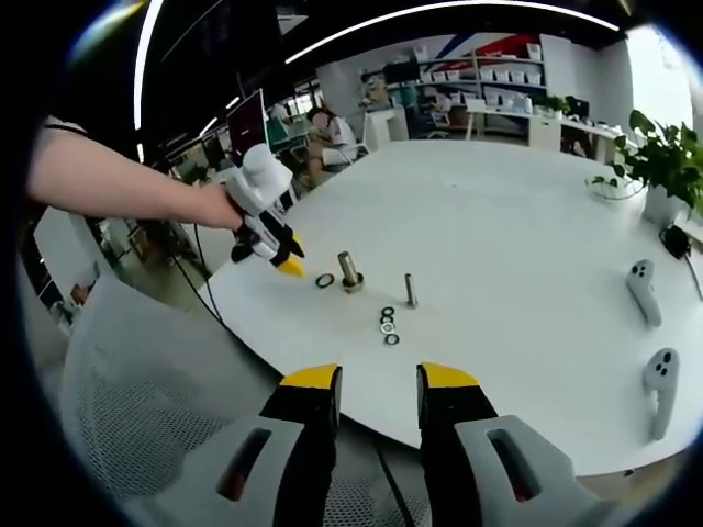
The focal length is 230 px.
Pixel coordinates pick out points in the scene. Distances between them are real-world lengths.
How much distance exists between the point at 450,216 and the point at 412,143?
0.80m

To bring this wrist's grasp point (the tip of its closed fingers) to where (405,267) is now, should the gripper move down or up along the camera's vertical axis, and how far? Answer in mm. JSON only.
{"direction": "up", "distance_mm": 51}

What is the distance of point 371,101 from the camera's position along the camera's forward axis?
3.77 metres

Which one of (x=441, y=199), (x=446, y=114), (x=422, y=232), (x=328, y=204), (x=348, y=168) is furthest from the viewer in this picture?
(x=446, y=114)

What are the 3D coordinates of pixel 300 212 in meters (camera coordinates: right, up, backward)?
(-0.211, 0.161, -0.680)

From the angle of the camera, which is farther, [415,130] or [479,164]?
[415,130]

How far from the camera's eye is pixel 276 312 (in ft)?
1.25

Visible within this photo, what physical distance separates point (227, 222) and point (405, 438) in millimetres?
337

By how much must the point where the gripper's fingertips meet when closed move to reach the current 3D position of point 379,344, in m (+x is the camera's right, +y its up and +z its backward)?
(0.002, -0.049, -0.165)

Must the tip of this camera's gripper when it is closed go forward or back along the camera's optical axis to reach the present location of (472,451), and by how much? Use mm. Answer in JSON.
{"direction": "back", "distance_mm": 83}

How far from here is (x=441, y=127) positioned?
3.76 metres

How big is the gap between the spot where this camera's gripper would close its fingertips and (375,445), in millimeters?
151

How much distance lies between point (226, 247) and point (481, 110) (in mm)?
3221

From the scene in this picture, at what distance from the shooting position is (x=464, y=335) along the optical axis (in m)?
0.27

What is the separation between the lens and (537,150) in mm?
751

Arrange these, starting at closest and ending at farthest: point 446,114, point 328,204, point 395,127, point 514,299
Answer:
point 514,299 → point 328,204 → point 395,127 → point 446,114

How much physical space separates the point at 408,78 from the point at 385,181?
3.66 m

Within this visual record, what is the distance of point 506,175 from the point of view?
59.5 cm

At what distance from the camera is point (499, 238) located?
0.39m

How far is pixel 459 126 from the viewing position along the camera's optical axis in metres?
3.71

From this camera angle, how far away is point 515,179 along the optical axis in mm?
563

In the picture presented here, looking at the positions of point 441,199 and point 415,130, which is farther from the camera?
point 415,130

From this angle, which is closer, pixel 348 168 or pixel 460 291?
pixel 460 291

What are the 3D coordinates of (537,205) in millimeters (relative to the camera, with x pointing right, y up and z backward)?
(406, 142, -441)

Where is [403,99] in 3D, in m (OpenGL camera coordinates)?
(0.627, 3.018, -3.430)

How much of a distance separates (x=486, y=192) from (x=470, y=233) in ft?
0.64

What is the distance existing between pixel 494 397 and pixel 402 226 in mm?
373
